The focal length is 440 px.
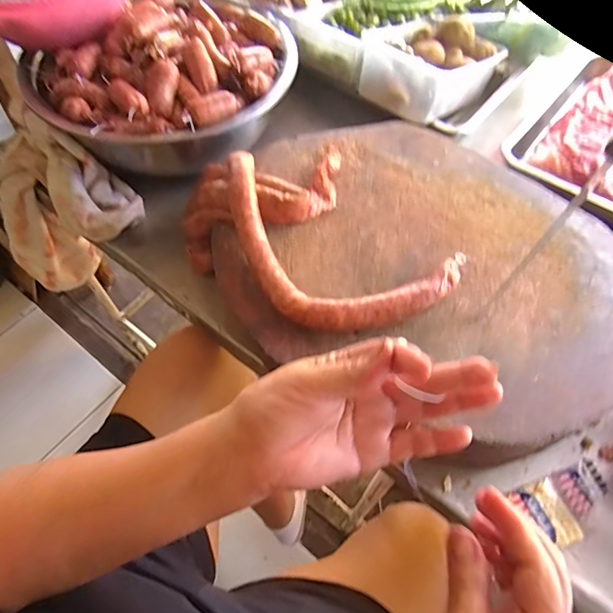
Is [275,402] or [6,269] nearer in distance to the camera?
[275,402]

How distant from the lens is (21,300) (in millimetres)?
1296

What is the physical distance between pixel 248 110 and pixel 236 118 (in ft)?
0.074

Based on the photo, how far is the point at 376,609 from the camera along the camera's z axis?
430 mm

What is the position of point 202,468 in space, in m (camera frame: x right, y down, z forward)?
(-0.064, 0.100, 0.271)

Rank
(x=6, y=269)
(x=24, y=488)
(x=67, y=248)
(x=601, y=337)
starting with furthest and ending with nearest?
(x=6, y=269) → (x=67, y=248) → (x=601, y=337) → (x=24, y=488)

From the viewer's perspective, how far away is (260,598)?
0.449m

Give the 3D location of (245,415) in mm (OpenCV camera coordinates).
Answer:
(-36, 64, 260)

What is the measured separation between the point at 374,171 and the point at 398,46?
24.1 cm

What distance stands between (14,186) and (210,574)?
1.915 ft

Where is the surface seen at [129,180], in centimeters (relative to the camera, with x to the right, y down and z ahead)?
(-26.2, -18.6, 65.2)

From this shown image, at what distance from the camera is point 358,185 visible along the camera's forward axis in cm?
53.0

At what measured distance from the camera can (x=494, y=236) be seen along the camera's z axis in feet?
1.610

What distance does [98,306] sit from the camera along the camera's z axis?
4.394 ft

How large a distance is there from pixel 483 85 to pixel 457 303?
44.9 centimetres

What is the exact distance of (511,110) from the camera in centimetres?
76.6

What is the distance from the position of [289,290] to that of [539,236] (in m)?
0.290

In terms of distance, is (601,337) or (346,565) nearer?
(601,337)

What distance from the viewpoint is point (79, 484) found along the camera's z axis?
11.28 inches

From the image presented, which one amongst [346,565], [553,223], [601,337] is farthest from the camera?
[346,565]

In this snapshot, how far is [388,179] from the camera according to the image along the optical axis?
54.1cm

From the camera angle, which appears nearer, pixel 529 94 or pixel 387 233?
pixel 387 233

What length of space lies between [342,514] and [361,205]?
0.621 m
